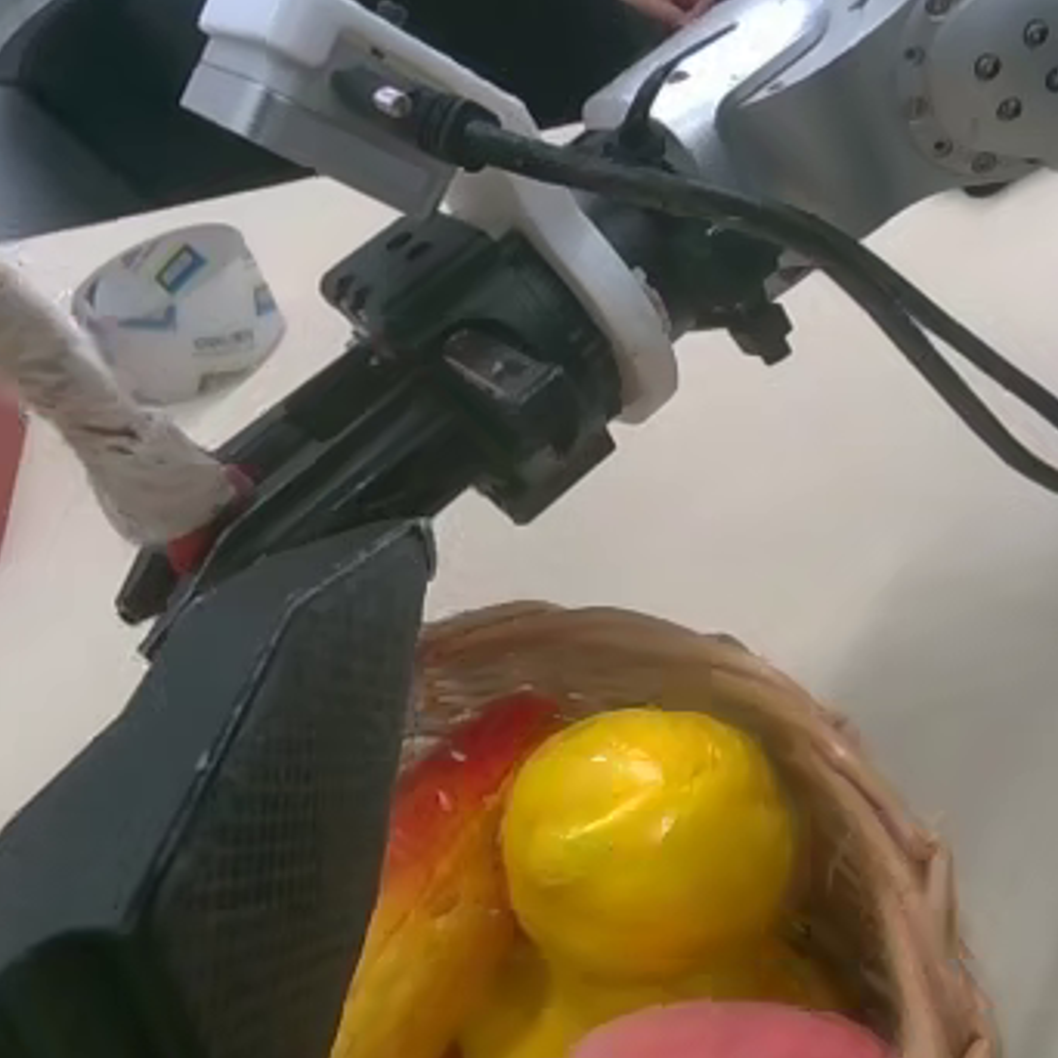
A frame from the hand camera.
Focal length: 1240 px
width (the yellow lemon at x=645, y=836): 6.2cm.
